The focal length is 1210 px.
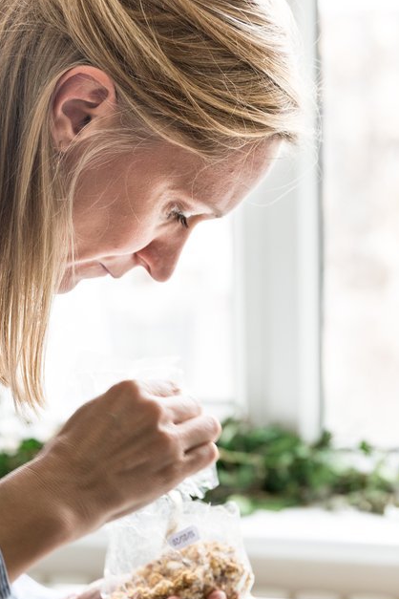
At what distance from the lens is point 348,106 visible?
7.32 feet

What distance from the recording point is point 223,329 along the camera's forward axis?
7.79 ft

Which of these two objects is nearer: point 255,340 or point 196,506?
point 196,506

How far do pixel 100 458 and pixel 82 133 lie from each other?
289 mm

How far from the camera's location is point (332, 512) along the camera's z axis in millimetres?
2160

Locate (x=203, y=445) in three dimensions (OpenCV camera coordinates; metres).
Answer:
(0.00, 0.12, 1.00)

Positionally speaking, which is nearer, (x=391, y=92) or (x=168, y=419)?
(x=168, y=419)

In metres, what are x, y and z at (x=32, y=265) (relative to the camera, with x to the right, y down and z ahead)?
(-0.15, -0.03, 1.06)

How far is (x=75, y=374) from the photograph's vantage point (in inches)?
51.0

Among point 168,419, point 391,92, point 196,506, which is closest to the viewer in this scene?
point 168,419

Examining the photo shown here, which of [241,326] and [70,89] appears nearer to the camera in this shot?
[70,89]

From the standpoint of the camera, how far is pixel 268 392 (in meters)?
2.32

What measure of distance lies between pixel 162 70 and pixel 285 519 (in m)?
1.25

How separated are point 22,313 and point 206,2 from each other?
316 millimetres

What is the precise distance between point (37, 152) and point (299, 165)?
1245mm

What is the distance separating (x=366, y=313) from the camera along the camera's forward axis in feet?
7.47

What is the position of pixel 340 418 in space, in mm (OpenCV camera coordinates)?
(271, 230, 2323)

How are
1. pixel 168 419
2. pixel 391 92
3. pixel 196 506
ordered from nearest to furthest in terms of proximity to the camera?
pixel 168 419 → pixel 196 506 → pixel 391 92

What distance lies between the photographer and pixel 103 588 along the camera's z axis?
4.12ft

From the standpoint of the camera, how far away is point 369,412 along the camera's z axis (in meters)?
2.30

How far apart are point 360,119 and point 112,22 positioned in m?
1.27

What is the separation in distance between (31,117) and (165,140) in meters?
0.12

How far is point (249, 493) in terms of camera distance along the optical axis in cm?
224
